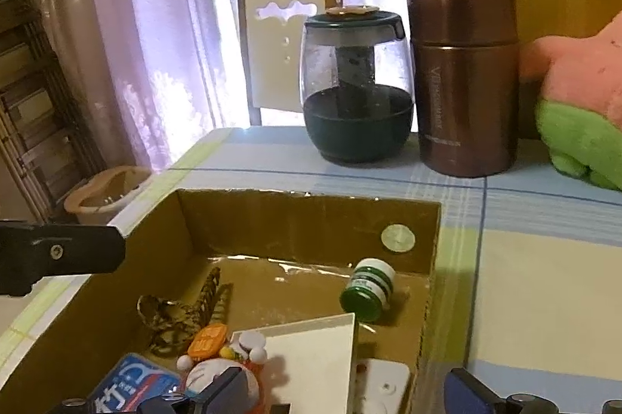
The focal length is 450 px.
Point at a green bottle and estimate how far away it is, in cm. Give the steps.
Location: (369, 289)
Edges: (349, 280), (389, 300)
Apparent size = √((389 − 349)² + (300 − 280)²) = 45 px
True size ≈ 3.0 cm
Distance = focal length × true size ÷ apparent size = 450 × 3.0 ÷ 45 = 30.0 cm
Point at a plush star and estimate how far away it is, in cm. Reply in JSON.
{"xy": [616, 95], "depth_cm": 32.7}
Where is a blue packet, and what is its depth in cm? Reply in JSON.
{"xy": [133, 385], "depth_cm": 23.1}
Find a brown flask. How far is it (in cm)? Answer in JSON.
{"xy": [464, 83], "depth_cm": 39.3}
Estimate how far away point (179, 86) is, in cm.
151.5
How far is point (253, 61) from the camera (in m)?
1.224
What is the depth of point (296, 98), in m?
1.191
